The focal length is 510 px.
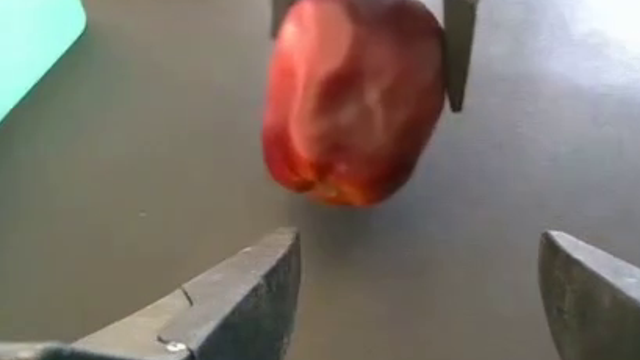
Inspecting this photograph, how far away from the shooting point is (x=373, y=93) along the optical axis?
5.86 inches

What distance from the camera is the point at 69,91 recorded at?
24.5cm

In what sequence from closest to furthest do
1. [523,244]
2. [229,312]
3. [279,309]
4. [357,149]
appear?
1. [229,312]
2. [279,309]
3. [357,149]
4. [523,244]

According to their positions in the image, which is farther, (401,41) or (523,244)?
(523,244)

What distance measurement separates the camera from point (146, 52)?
257mm

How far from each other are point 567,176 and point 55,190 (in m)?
0.204

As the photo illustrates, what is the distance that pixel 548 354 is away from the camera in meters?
0.156

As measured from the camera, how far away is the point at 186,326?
0.223ft

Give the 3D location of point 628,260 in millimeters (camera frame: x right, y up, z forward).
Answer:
(110, -29, 170)

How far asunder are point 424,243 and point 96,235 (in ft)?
0.402

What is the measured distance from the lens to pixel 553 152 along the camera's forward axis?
0.655 feet

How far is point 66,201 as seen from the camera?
0.209 meters

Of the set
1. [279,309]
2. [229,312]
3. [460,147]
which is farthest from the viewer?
[460,147]

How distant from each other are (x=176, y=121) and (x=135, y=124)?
18 millimetres

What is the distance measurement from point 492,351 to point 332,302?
0.179 feet

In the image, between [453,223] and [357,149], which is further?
[453,223]

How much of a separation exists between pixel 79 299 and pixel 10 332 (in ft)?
0.075

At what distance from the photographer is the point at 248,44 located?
0.833 ft

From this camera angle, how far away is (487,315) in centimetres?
16.5

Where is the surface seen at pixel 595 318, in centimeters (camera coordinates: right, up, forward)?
(4.5, -2.3, 7.9)

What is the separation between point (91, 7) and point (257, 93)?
0.388ft

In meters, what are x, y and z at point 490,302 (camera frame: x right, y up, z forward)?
(0.058, -0.042, 0.167)

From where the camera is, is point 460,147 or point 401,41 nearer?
point 401,41
